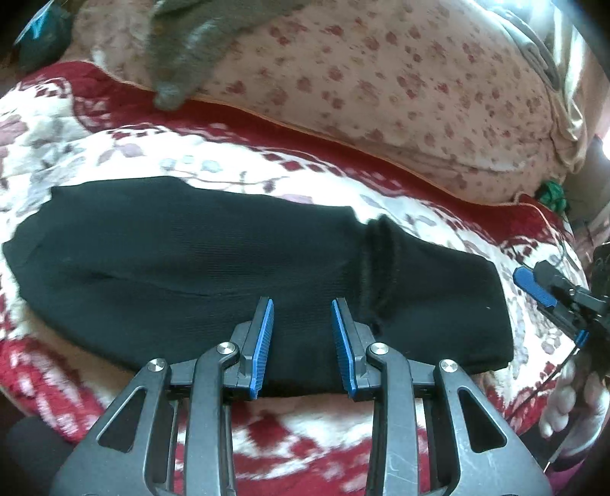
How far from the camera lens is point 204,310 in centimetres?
12.4

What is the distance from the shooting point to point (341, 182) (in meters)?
0.294

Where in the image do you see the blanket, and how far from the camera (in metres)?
(183, 157), 0.229 metres

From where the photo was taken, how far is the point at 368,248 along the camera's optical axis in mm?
177

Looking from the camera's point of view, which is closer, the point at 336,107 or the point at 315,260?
the point at 315,260

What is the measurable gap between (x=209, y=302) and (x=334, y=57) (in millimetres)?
435

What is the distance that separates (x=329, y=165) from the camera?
12.59 inches

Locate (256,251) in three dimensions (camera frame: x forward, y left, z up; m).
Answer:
(0.152, 0.030, -0.001)

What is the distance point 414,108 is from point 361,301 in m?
0.407

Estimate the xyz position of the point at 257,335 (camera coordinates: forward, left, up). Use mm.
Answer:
(88, 17, -34)

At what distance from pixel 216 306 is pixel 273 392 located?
5.9cm

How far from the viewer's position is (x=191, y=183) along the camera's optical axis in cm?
20.6

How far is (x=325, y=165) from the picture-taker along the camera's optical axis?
0.315 meters

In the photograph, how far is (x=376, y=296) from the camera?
15.9 centimetres

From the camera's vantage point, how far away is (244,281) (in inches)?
5.63

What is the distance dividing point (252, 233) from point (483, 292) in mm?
221

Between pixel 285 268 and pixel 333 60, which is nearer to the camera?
pixel 285 268

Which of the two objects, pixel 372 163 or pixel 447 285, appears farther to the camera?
pixel 372 163
